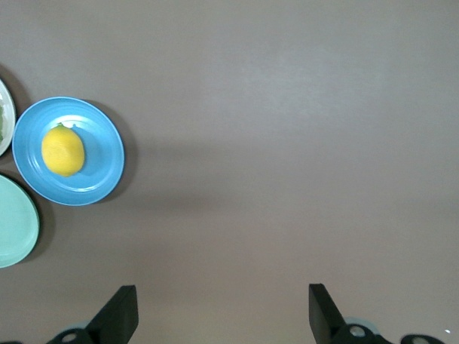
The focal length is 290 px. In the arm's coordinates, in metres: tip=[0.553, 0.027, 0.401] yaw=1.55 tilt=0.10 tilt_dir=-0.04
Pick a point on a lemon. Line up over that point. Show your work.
Lemon: at (62, 147)
Where the gripper would land: (235, 168)
Offset right in the picture ≈ -0.287 m
Offset up in the picture ≈ 0.050 m
Picture right, in the arm's axes = (cos(yaw), sin(yaw)) = (cos(1.55), sin(1.55)) = (0.021, 1.000)
Picture up, in the arm's axes = (-sin(yaw), cos(yaw)) = (-1.000, 0.021)
Move = offset right × picture right + offset up × picture up = -0.287 × (0.021, 1.000) + 0.050 × (-1.000, 0.021) = (-0.056, -0.286) m
Goal = tip + move = (0.553, 0.027) + (-0.056, -0.286) = (0.497, -0.259) m
Length of the move = √((-0.056)² + (-0.286)²) = 0.291 m
Lined up before the move (within 0.02 m)? 0.291 ≥ 0.02, so no
